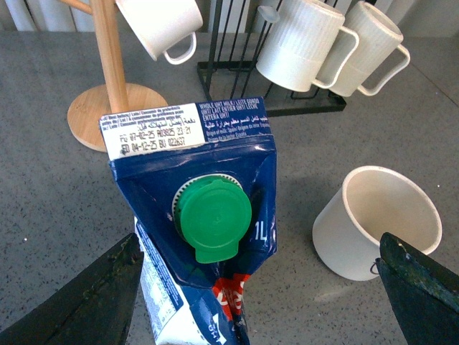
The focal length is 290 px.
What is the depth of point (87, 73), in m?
0.432
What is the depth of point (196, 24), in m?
0.304
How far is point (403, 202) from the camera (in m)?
0.300
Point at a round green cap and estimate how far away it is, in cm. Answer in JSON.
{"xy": [212, 213], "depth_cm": 11.4}
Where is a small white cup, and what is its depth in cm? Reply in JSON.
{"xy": [376, 201], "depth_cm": 31.7}
